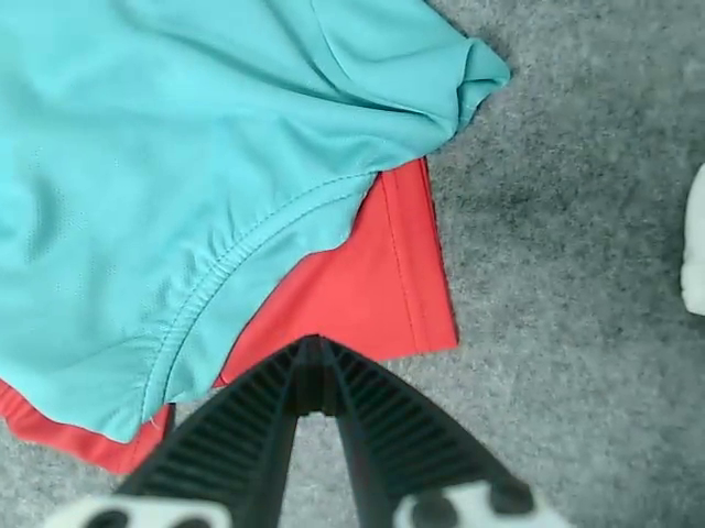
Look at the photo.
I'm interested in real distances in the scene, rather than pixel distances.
The spot at pixel (134, 405) from the spot at pixel (404, 480), distance? Tell me briefly.

About 6.0 in apart.

How far is the spot at pixel (684, 112) from where the picture was taken? Tell me briefly.

Roughly 7.4 in.

Tell me the distance from the camera to the spot at pixel (225, 343). Answer in a sentence.

The spot at pixel (225, 343) sits about 8.4 in away.

Find the difference in distance from the camera, the spot at pixel (306, 451) versus the spot at pixel (660, 220). Tell me briefly.

1.3 in, approximately.

Please report the distance between the lens and the spot at pixel (404, 480). Tell me briefly.

3.2 in, roughly.

